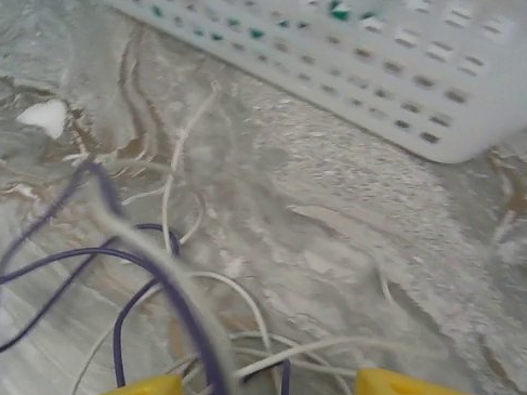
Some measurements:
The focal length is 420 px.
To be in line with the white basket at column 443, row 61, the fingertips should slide 0.050 metres to the right.
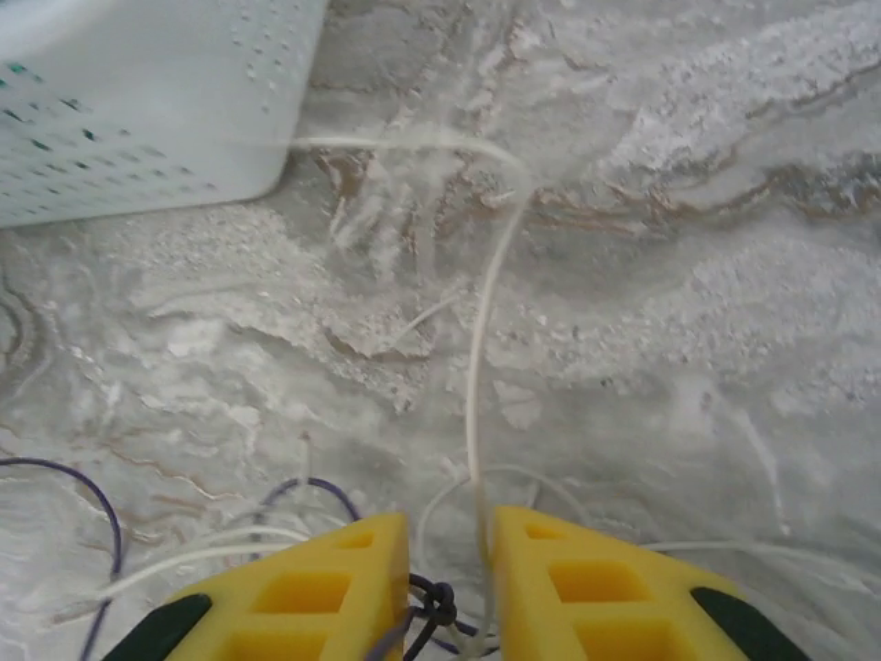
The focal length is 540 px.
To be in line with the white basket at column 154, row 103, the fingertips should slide 0.082 metres to the left.
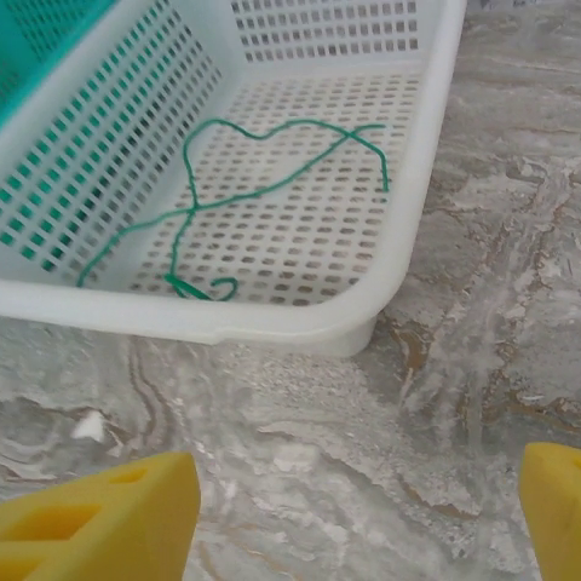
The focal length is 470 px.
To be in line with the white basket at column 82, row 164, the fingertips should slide 0.183 metres to the left.
